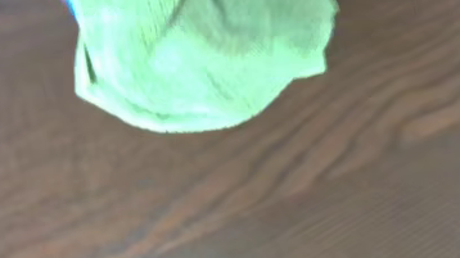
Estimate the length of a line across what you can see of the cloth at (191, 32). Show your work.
True span: about 18.5 cm
Opposite edges: (80, 32), (330, 32)
Span in pixels = 330 - 80 = 250 px
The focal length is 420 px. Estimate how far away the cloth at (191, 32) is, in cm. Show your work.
Depth = focal length * true span / span in pixels = 420 * 18.5 / 250 = 31.1 cm
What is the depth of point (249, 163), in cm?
34.3
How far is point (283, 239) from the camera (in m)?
0.34
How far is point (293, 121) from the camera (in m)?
0.35
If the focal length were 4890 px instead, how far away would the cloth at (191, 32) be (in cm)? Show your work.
Depth = focal length * true span / span in pixels = 4890 * 18.5 / 250 = 361.9 cm
